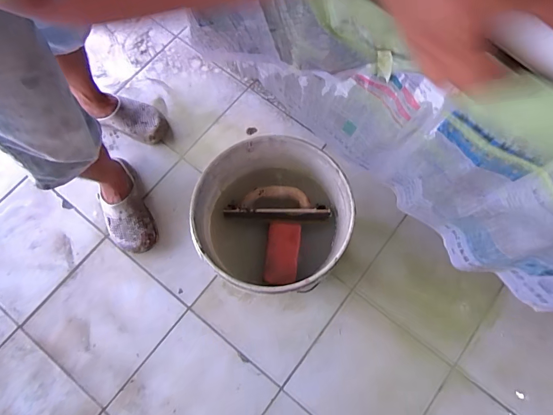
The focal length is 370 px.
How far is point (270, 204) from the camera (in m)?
0.77
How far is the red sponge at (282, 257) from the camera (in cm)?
76.5
